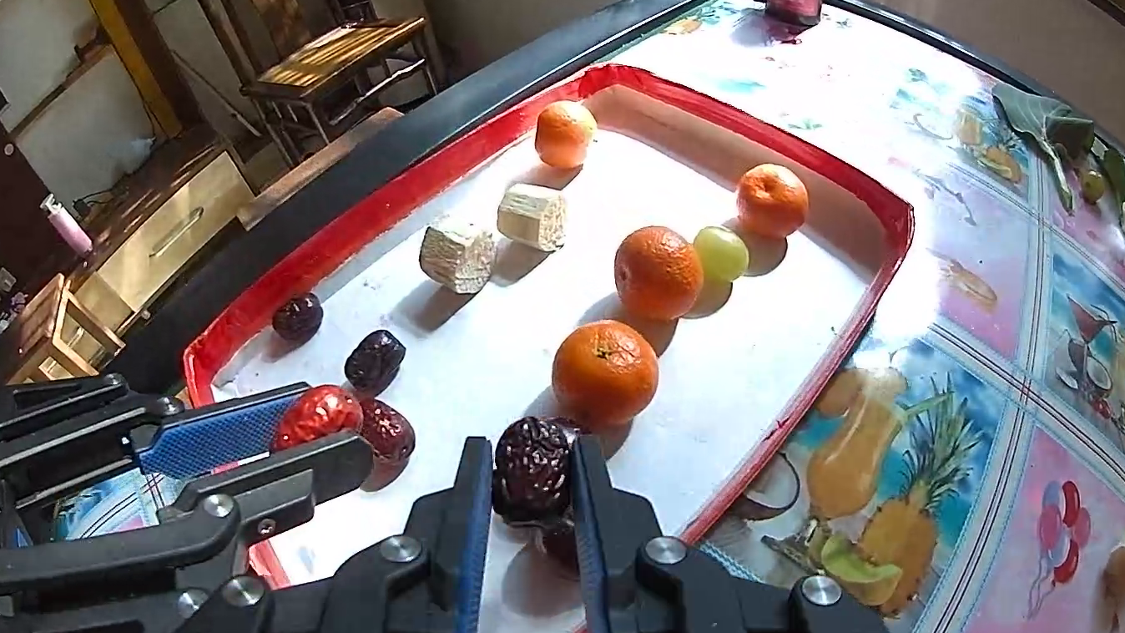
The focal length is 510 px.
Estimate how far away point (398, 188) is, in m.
0.250
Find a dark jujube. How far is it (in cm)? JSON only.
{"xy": [532, 473], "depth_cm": 11.8}
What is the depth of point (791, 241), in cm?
21.9
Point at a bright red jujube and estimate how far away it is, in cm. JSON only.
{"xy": [315, 414], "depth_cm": 14.2}
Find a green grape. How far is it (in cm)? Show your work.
Pixel: (722, 251)
Endpoints: (713, 226), (732, 281)
Span in the image = sqrt((732 - 713)^2 + (281 - 226)^2) = 58 px
Physical span ≈ 2.4 cm
Distance = focal length * physical span / span in the image = 510 * 2.4 / 58 = 21.1 cm
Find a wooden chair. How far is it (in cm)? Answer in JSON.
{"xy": [315, 41], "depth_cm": 134.2}
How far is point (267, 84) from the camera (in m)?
1.192
